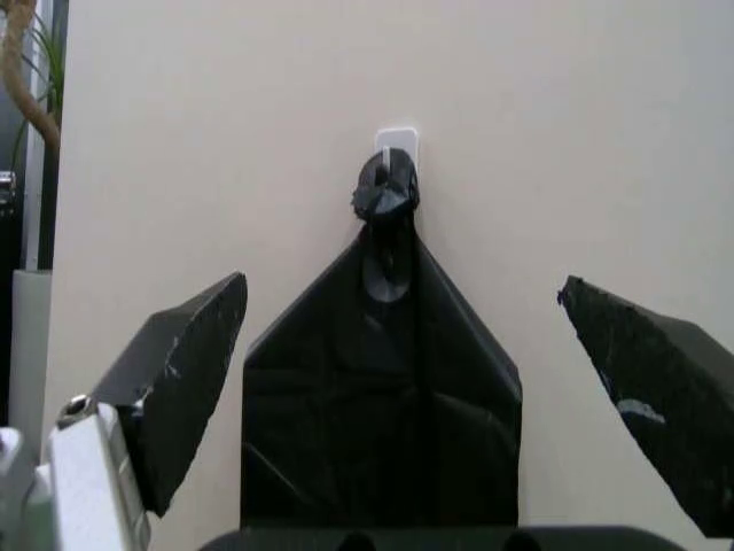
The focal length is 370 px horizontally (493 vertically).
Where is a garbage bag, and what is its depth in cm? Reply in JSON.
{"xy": [383, 393], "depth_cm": 40.0}
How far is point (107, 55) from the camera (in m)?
0.602
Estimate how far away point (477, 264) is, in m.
0.382
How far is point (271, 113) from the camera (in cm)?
48.4
